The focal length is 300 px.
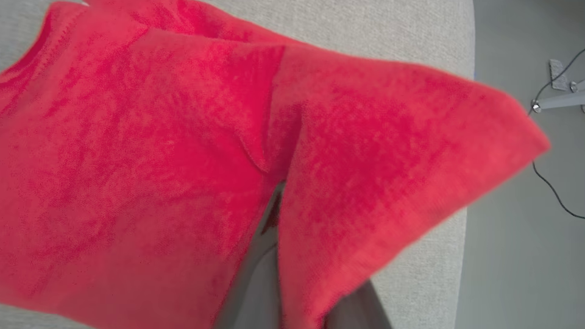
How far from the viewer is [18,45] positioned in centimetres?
15.3

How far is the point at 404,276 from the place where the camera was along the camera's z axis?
228mm

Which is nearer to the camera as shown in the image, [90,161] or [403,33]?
[90,161]

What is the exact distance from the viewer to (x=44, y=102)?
0.471 feet

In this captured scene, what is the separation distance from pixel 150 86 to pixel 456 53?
247 mm

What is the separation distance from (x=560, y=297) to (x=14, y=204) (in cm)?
142.3

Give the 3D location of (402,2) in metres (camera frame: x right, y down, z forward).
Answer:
(0.091, -0.134, 0.246)

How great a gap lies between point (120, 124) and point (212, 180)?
0.056 meters

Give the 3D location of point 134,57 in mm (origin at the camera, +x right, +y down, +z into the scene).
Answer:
(-81, -55, 152)

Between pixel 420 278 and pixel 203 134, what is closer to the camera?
pixel 203 134

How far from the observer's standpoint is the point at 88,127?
0.148 meters

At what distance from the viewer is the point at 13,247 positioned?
0.456ft

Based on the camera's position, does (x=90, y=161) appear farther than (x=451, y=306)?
No

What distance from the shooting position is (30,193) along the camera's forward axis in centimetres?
14.1

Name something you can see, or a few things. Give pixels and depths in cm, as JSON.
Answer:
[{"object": "garment", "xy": [144, 175], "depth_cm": 14.6}, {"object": "floor", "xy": [571, 247], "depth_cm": 105.2}]

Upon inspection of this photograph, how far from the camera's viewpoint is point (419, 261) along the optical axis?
0.765 feet

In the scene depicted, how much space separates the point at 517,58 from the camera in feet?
3.460

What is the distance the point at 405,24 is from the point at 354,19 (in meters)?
0.049
